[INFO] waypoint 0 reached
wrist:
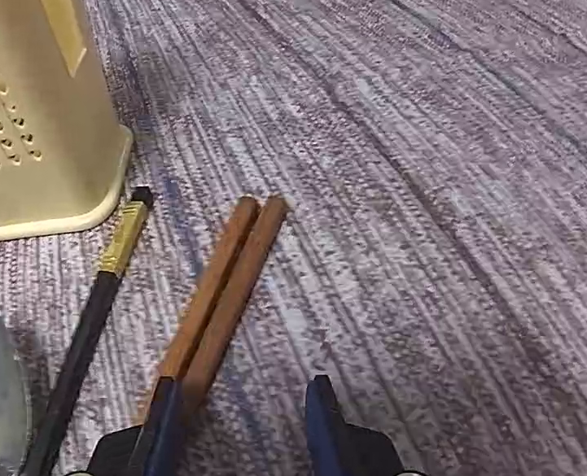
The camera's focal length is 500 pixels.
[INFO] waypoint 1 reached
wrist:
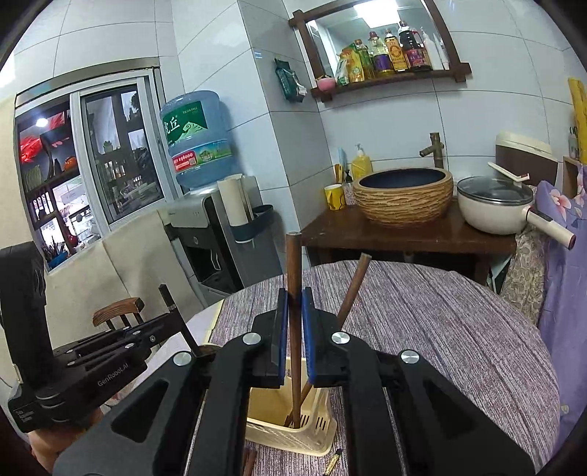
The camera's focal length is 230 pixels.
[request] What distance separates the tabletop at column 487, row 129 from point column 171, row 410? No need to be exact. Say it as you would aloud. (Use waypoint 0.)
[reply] seventeen centimetres
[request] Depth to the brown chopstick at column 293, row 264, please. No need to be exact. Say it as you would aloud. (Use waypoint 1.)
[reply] twelve centimetres
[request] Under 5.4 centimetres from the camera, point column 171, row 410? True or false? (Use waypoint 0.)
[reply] false
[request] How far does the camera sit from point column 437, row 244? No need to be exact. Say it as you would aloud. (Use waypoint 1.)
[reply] fifty-five centimetres
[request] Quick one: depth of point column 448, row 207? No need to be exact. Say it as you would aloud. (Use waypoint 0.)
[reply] seventeen centimetres
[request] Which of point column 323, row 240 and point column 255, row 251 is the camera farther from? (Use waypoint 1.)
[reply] point column 255, row 251
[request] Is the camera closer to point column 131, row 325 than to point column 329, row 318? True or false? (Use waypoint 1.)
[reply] false
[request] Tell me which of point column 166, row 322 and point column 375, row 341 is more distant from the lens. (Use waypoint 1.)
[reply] point column 375, row 341
